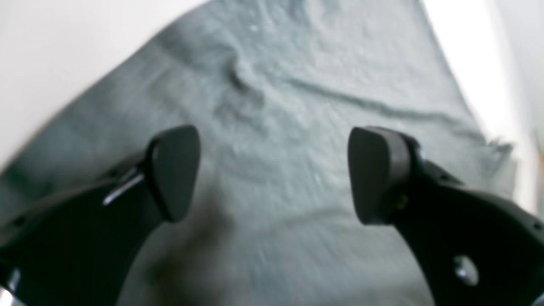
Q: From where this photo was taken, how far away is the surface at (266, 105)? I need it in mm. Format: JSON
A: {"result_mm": 177}
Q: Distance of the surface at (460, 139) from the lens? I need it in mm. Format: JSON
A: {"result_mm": 328}
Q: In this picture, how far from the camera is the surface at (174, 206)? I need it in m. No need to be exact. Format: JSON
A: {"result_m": 0.08}
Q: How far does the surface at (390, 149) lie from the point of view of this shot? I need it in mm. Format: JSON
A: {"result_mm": 69}
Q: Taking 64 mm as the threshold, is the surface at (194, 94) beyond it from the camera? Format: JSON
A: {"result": true}
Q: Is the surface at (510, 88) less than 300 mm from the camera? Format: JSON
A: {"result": false}
